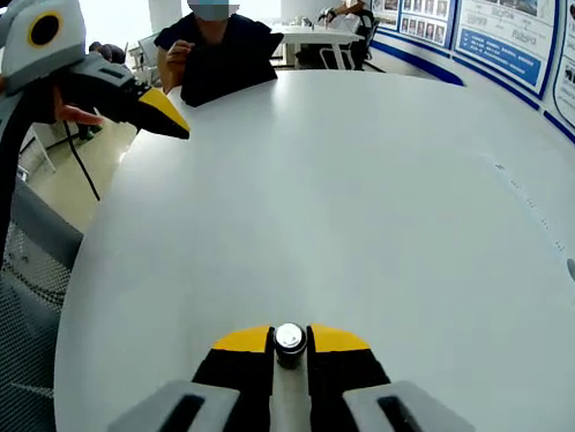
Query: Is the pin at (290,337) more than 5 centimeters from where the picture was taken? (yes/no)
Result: yes
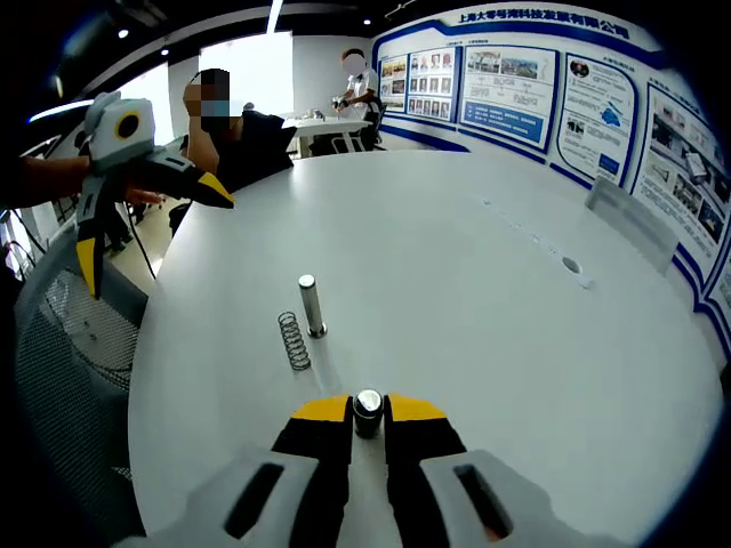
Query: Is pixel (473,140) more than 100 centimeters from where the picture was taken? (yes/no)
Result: yes
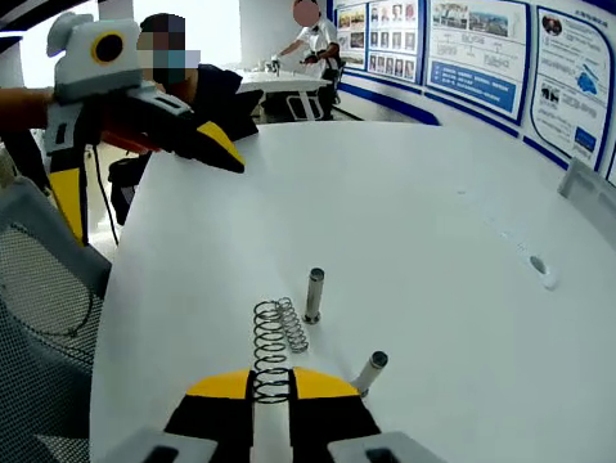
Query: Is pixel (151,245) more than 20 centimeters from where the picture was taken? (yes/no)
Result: yes
